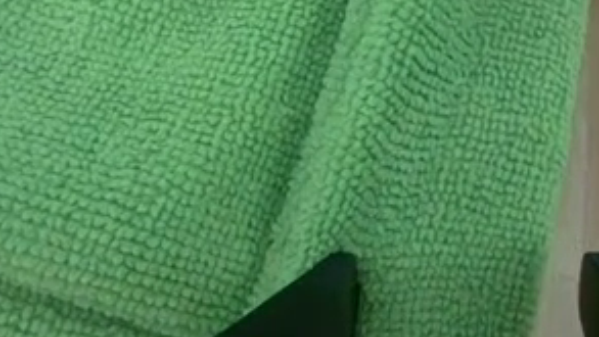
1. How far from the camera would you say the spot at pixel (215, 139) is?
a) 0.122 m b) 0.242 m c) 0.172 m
a
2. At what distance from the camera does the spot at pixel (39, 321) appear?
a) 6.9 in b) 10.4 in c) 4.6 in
c
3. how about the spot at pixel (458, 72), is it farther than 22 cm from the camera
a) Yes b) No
b
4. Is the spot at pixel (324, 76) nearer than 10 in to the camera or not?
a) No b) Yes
b
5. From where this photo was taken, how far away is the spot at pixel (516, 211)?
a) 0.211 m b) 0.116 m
b
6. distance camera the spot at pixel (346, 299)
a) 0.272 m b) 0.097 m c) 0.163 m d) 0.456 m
b
